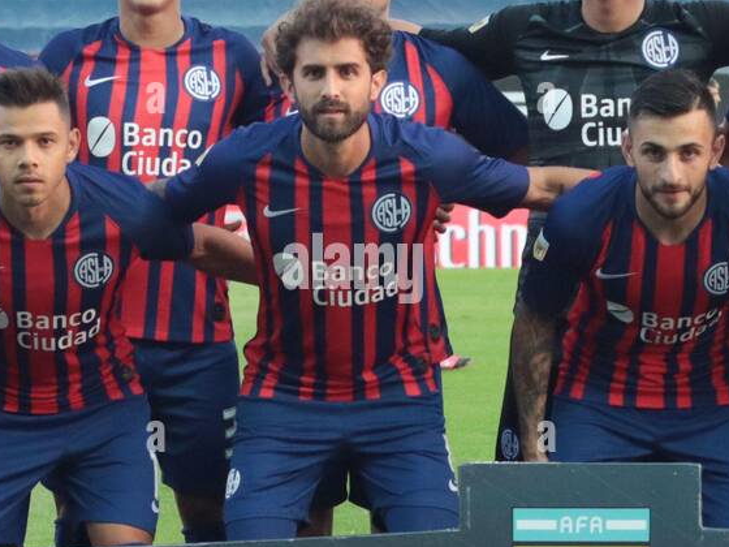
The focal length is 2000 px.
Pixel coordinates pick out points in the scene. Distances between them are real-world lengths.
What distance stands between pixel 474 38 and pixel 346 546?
108 inches

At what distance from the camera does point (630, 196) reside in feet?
16.8

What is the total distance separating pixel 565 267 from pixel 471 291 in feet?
35.1

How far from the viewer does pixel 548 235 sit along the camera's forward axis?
16.9 feet

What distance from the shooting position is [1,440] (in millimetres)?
5059

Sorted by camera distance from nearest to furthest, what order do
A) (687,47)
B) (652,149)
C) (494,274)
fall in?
(652,149) → (687,47) → (494,274)

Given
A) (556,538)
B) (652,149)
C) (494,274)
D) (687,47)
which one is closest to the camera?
(556,538)

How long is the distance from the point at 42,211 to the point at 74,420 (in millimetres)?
537

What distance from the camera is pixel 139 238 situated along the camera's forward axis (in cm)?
506

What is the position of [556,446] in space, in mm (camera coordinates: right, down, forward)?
(502, 451, 5223)

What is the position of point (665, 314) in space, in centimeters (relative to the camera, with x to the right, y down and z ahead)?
(77, 11, 513)

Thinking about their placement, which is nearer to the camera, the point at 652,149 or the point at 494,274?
the point at 652,149

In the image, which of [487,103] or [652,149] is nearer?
[652,149]

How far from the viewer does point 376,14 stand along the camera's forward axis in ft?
16.4

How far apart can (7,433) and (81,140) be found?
980 mm

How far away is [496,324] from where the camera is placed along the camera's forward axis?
13.6m

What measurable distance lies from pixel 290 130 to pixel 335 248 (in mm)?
322

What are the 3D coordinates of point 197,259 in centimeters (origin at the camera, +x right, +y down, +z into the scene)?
(-44, -4, 522)

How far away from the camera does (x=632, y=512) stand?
3487 millimetres

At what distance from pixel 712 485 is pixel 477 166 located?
3.36 ft

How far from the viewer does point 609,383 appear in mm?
5224

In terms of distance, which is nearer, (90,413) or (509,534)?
(509,534)

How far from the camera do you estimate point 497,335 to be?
513 inches
